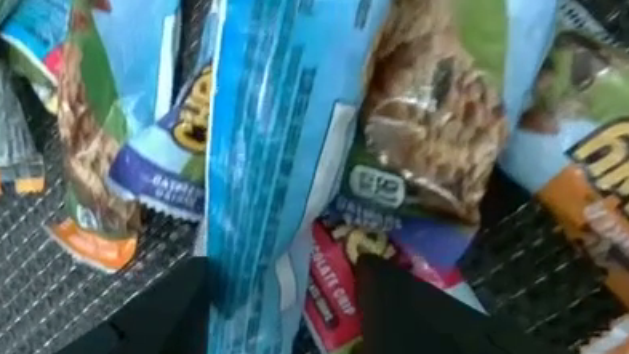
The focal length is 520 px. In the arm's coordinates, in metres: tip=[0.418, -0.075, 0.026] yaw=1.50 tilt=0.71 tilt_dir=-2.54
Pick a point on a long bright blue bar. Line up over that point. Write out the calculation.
Long bright blue bar: at (274, 172)
Going straight down, the gripper lands at: (287, 282)
Error right in the picture ≈ 0.009 m (measured parallel to the ground, though from here the point appears left of the landing spot)
Error up in the picture ≈ 0.019 m
Picture right, in the arm's axes = (cos(yaw), sin(yaw)) = (cos(1.50), sin(1.50)) = (0.071, 0.997)
Picture up, in the arm's axes = (-sin(yaw), cos(yaw)) = (-0.997, 0.071)
Move = error right * picture right + error up * picture up = 0.009 * (0.071, 0.997) + 0.019 * (-0.997, 0.071) = (-0.018, 0.010) m
Target = tip + move = (0.418, -0.075) + (-0.018, 0.010) = (0.400, -0.065) m
Length of the move = sqrt((-0.018)^2 + 0.010^2) = 0.021 m
Lined up already (within 0.02 m)? 0.021 >= 0.02, so no
